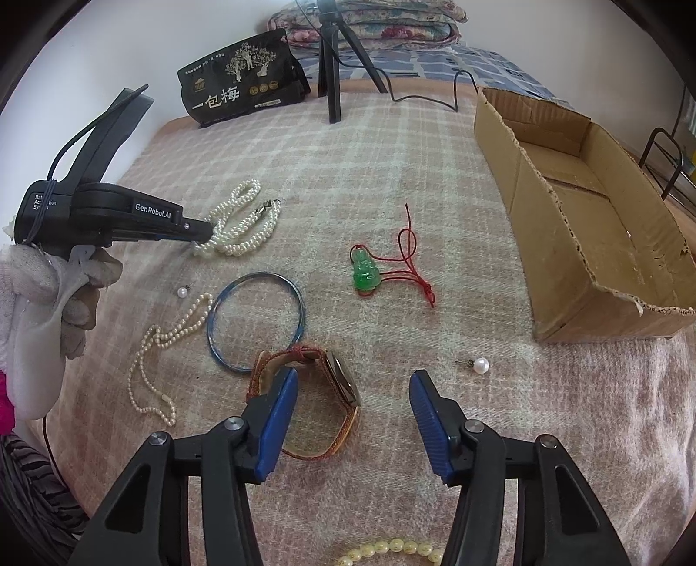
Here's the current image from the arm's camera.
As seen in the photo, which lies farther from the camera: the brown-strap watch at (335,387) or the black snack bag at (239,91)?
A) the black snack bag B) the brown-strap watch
A)
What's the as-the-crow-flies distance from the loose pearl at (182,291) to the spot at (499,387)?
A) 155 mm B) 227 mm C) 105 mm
B)
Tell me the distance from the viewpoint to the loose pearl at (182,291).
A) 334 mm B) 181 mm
B)
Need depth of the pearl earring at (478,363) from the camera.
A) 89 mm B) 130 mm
B)
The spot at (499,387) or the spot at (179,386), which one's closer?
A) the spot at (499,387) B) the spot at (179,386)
A)
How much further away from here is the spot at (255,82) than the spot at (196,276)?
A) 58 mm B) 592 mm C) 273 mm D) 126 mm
D)
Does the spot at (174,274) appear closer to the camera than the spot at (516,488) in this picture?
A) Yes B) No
B)
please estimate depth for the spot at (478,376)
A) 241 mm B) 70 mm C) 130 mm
C)
